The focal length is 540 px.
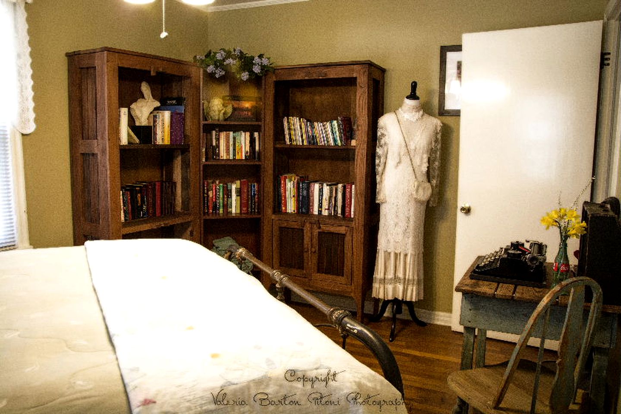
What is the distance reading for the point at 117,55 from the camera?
3.11 meters

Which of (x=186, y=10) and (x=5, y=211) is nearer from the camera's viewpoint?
(x=5, y=211)

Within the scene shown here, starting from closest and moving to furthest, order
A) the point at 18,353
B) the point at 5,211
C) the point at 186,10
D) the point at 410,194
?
the point at 18,353, the point at 5,211, the point at 410,194, the point at 186,10

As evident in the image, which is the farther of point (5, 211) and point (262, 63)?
point (262, 63)

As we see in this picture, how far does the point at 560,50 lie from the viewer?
10.5ft

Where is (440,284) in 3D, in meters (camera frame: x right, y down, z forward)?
(0.91, 0.55, 3.81)

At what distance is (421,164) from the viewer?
350 centimetres

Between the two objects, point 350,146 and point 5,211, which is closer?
point 5,211

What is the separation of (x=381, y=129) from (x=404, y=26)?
771 millimetres

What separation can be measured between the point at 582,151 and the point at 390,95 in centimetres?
131

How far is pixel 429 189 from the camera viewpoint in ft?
11.5

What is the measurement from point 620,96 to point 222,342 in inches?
105

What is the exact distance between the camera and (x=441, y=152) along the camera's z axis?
369 centimetres

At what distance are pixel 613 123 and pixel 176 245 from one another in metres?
2.53

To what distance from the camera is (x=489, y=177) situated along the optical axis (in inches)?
136

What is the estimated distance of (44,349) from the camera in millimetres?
1220

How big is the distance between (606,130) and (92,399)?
312cm

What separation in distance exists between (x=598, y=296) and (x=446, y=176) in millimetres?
2093

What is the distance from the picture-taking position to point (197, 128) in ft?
12.2

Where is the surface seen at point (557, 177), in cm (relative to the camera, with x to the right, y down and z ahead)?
(149, -18, 326)

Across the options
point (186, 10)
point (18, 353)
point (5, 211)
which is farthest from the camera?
point (186, 10)

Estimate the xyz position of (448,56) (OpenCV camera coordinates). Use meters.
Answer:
(0.92, -1.00, 3.62)

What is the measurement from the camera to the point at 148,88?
3637 millimetres
